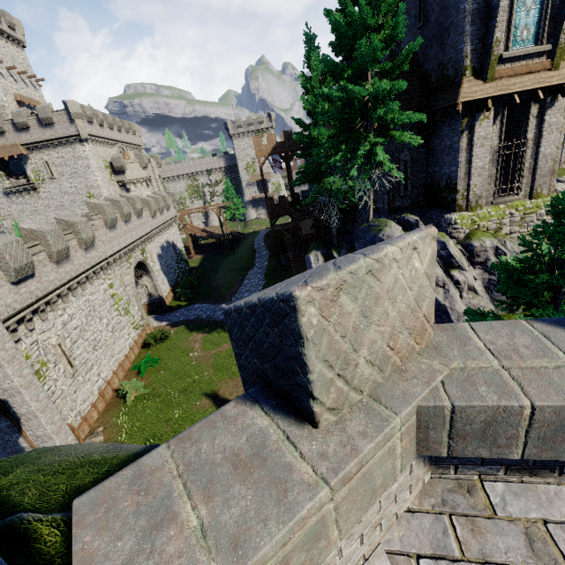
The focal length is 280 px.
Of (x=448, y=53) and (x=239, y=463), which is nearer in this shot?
(x=239, y=463)

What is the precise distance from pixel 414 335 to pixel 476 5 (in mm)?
18808

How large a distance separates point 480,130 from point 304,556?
62.8 feet

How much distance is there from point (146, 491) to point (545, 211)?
73.4 ft

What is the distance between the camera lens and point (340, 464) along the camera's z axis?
158 cm

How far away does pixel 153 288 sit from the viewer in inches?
1216

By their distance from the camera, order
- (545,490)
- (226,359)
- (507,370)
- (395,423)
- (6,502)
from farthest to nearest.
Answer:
(226,359), (6,502), (545,490), (507,370), (395,423)

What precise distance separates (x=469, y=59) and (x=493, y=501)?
18.7 metres

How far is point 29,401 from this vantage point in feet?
43.0

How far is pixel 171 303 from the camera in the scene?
32.8 m

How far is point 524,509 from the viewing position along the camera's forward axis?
2086 millimetres

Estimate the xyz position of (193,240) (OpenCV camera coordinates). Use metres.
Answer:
(-16.73, -7.91, 53.28)

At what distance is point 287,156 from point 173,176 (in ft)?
144

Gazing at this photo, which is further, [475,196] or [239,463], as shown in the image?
[475,196]

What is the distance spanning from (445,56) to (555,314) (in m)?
15.5

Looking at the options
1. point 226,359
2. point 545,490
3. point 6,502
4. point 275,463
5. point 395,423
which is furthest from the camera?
point 226,359

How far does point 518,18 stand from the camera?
43.7ft

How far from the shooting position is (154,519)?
1480 millimetres

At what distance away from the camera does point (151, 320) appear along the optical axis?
2981 centimetres

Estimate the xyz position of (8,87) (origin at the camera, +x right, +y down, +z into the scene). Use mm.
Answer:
(-38024, -27003, 39188)

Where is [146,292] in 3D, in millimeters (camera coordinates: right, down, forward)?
(-14937, 1112, 30938)

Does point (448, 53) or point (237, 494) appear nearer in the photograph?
point (237, 494)

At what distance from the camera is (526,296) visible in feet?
21.9
